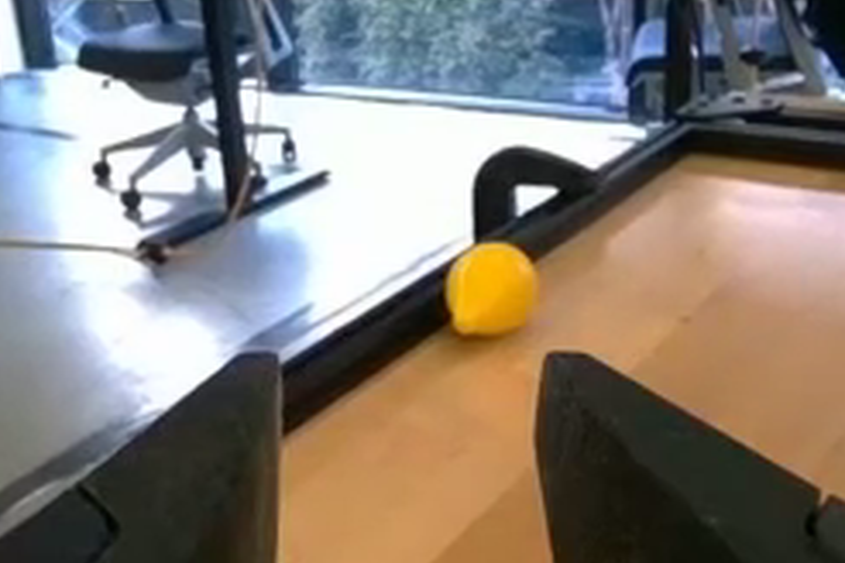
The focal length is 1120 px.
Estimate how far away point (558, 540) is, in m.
0.098
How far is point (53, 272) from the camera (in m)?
2.579
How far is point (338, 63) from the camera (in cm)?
379.7
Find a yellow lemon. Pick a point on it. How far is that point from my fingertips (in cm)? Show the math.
Where the fingertips would meet: pixel (419, 408), depth ~ 11.0 cm
Yellow lemon: pixel (492, 272), depth ~ 52.3 cm
Forward = object depth - fingertip depth = 52.3 - 11.0 = 41.3 cm
Right of the fingertips ~ 7.3 cm
Down from the fingertips ~ 0.8 cm
Straight-line distance = sqrt(forward**2 + right**2 + down**2) = sqrt(41.3**2 + 7.3**2 + 0.8**2) = 41.9 cm
